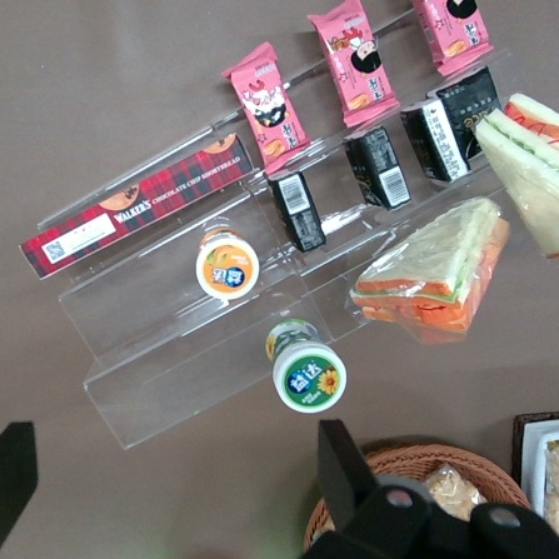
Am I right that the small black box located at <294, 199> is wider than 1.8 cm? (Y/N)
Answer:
Y.
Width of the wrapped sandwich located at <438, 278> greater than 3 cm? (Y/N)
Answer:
Y.
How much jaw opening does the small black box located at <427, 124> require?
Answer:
3.8 cm.
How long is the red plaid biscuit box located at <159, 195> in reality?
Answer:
23.7 cm.
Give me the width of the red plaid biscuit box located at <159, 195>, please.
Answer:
3.8 cm.
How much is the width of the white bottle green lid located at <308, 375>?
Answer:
5.1 cm.
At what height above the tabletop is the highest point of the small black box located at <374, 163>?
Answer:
14.6 cm.
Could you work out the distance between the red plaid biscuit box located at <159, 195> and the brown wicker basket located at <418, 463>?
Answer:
46.8 cm.
